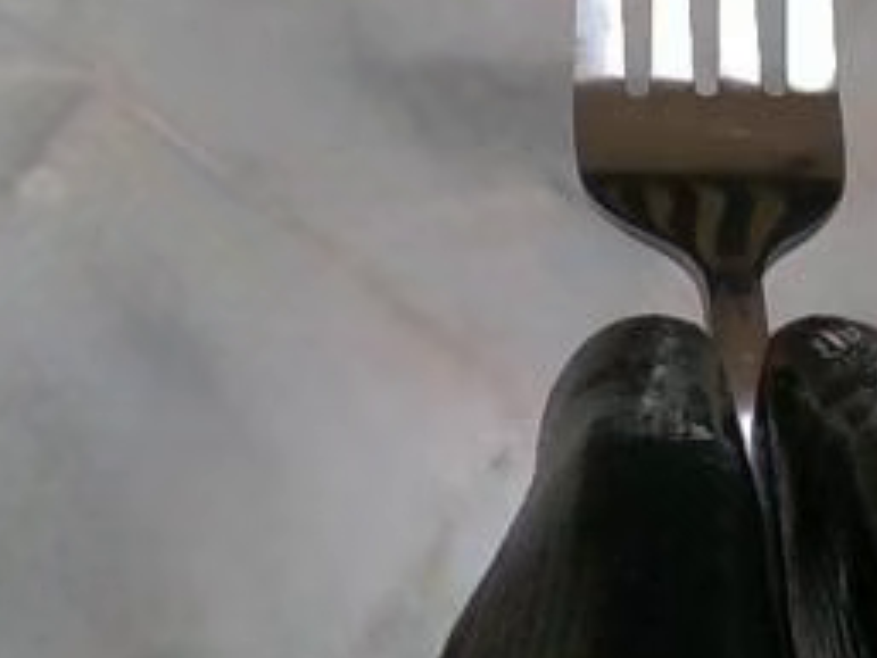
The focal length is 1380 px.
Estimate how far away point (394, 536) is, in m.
0.657
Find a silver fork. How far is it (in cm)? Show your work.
Position in the image: (718, 172)
Edges: (575, 99), (834, 81)
Span in pixels = sqrt((834 - 575)^2 + (99 - 81)^2) = 260 px
Physical span: about 2.3 cm
Depth = focal length * physical span / span in pixels = 1380 * 2.3 / 260 = 12.2 cm
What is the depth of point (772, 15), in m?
0.121
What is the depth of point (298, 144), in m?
0.696
